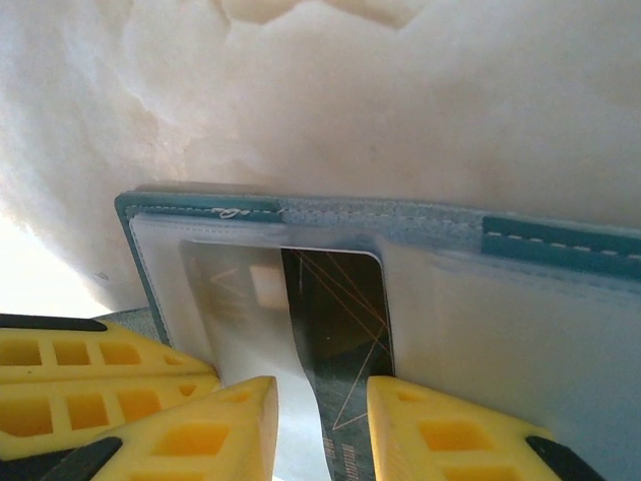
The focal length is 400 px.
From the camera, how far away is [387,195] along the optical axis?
0.251 ft

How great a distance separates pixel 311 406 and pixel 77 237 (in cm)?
10.6

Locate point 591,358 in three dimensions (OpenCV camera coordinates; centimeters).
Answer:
(4.6, 2.0, 6.7)

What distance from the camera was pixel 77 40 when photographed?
10.1 cm

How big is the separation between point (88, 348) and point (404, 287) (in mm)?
85

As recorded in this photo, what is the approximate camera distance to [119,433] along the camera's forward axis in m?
0.07

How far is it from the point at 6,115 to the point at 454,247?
0.15 metres

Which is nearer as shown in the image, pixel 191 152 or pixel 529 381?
pixel 529 381

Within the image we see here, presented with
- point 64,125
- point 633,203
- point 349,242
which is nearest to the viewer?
point 633,203

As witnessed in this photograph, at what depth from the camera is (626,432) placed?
0.226ft

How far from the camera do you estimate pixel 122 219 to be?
114mm

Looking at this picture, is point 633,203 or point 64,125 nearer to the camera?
point 633,203

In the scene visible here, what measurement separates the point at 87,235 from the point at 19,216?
0.05 m

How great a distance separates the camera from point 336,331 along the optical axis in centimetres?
9.2

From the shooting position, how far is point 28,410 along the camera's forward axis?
83 millimetres

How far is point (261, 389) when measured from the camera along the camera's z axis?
81mm

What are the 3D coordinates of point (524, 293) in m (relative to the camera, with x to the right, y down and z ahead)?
(0.035, 0.009, 0.069)

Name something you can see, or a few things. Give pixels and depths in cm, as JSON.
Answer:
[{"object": "dark credit card", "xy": [337, 300], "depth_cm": 8.8}]
